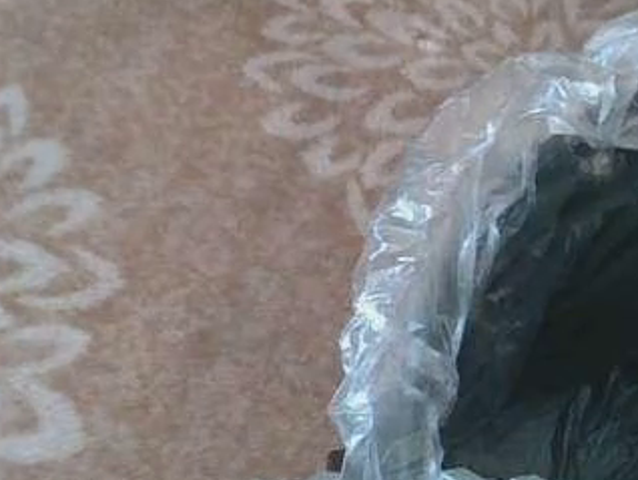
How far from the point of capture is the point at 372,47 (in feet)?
2.068

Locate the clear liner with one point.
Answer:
[492, 187]

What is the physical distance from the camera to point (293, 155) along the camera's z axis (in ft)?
1.830

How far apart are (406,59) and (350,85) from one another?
0.058m

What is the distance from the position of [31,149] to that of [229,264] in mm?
155

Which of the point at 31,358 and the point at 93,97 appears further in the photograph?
the point at 93,97

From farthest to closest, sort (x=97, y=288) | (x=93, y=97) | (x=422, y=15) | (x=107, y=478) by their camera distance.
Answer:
(x=422, y=15), (x=93, y=97), (x=97, y=288), (x=107, y=478)

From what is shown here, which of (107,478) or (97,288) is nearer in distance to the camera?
(107,478)

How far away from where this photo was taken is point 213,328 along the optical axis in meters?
0.476

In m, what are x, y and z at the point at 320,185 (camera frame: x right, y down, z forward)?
(0.001, -0.037, 0.547)

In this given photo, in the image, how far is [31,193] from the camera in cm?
50.9

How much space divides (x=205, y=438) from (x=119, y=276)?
11.7 centimetres

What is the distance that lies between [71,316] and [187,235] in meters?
0.089

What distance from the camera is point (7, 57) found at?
567 mm

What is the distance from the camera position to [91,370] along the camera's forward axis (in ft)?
1.477

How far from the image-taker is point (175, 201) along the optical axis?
1.711 ft

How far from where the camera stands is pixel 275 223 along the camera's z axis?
52.4 cm

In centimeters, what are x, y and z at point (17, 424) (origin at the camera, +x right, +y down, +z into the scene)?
(-16.4, 10.0, 42.6)
